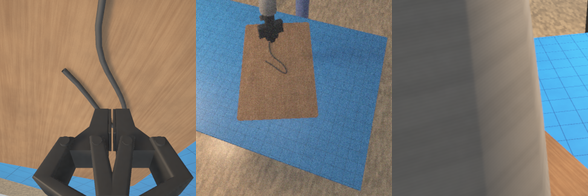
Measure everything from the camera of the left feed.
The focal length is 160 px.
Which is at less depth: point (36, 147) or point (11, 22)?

point (11, 22)

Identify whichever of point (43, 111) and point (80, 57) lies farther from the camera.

point (43, 111)

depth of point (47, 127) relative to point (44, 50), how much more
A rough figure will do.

10 centimetres

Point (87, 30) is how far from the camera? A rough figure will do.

16 centimetres

